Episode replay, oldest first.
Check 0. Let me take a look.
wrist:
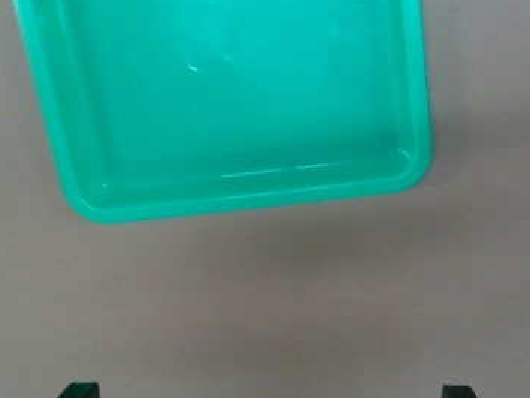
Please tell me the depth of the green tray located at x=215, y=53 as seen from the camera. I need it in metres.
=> about 0.513 m
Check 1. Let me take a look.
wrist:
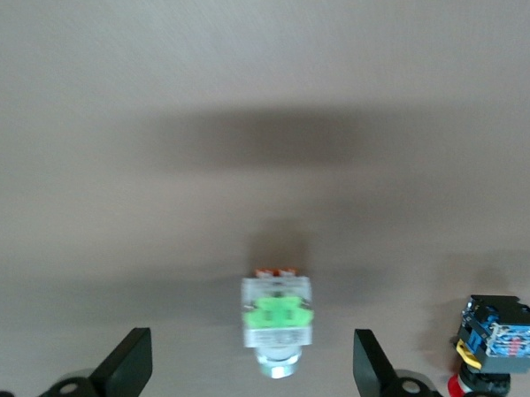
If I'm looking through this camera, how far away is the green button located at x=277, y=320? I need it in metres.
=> about 0.195 m
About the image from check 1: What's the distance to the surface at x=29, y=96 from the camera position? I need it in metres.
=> about 0.178 m
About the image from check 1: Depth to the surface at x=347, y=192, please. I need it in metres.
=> about 0.201 m
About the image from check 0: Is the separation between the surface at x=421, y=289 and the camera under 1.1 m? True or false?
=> true
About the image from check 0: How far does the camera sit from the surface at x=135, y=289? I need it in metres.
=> about 0.601 m
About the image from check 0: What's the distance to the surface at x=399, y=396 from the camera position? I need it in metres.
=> about 0.600 m
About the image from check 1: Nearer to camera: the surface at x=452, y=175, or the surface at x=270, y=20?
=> the surface at x=270, y=20
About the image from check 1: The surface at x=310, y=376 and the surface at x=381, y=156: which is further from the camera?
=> the surface at x=310, y=376
